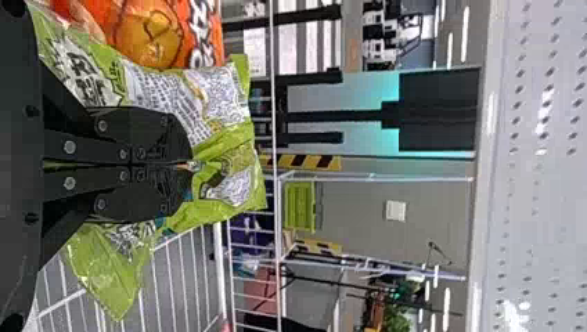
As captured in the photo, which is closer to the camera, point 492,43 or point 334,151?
point 492,43

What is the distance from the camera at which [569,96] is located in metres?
0.30

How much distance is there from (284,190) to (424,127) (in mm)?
964

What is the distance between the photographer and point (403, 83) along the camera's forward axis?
124.0 cm

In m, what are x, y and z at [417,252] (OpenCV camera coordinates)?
(0.813, 0.577, 1.962)

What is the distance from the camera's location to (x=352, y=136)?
205.9 cm

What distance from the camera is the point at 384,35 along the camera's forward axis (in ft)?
28.51

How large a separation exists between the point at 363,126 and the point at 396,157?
299 millimetres

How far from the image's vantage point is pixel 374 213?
6.698 ft

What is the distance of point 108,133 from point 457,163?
6.757 feet

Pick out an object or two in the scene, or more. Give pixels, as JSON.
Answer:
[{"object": "crumpled green snack bag", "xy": [238, 183]}]

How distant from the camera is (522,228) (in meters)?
0.33

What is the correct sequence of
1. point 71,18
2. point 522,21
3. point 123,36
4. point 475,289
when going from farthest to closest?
1. point 475,289
2. point 522,21
3. point 123,36
4. point 71,18

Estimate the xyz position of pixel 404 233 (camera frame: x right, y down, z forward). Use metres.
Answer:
(0.736, 0.453, 1.980)

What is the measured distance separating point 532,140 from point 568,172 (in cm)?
4.8

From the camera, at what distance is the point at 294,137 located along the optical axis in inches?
64.06

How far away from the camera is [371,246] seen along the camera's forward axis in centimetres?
206.9

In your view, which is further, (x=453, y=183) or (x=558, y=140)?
(x=453, y=183)
